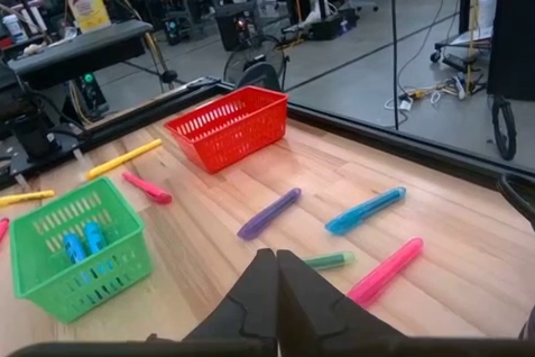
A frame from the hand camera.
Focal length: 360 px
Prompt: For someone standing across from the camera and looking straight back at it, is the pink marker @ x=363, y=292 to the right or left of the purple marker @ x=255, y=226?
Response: Left.

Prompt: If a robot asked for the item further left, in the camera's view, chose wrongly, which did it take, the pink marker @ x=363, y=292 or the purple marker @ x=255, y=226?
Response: The pink marker.

